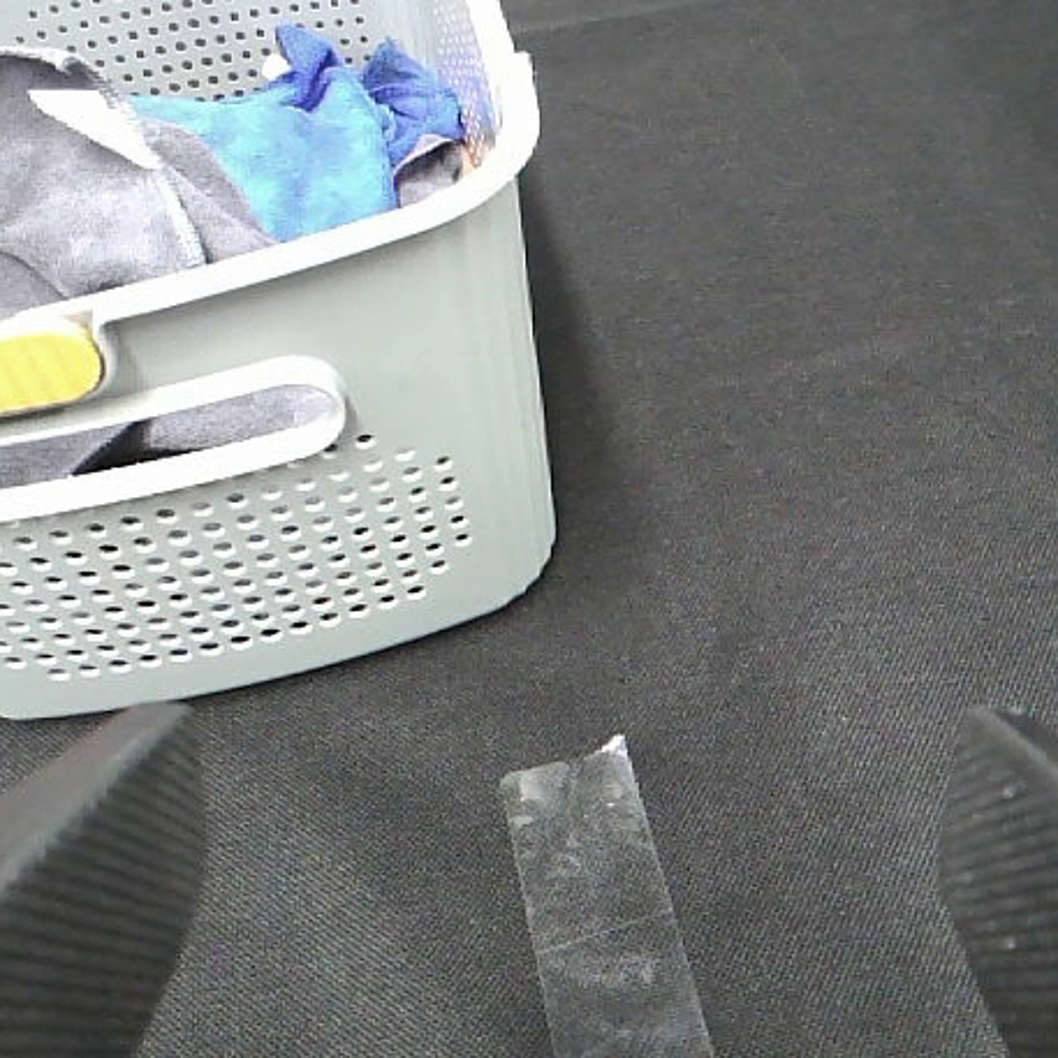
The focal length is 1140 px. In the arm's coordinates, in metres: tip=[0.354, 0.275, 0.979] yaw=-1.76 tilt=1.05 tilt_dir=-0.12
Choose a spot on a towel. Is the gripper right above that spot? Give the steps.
Towel: pixel (52, 202)
Going straight down, the gripper lands: below the picture
Error right in the picture: about -0.202 m
Error up in the picture: about 0.288 m
Picture right, in the arm's axes = (cos(yaw), sin(yaw)) = (cos(-1.76), sin(-1.76)) = (-0.188, -0.982)
Picture up, in the arm's axes = (-sin(yaw), cos(yaw)) = (0.982, -0.188)
Move = error right * picture right + error up * picture up = -0.202 * (-0.188, -0.982) + 0.288 * (0.982, -0.188) = (0.321, 0.144) m
New position = tip + move = (0.354, 0.275) + (0.321, 0.144) = (0.675, 0.419) m
Length of the move = sqrt(0.321^2 + 0.144^2) = 0.352 m
Lined up (within 0.02 m)? 0.352 >= 0.02, so no
